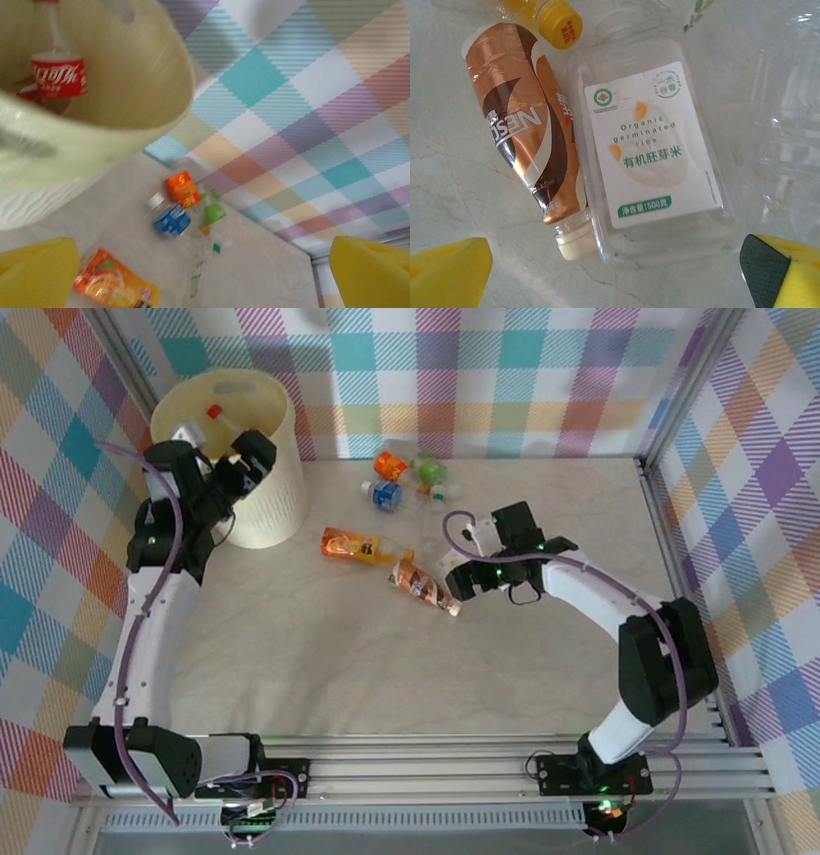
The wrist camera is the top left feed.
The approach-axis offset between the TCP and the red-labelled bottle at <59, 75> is 25.5 centimeters.
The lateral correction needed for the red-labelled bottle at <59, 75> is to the left.
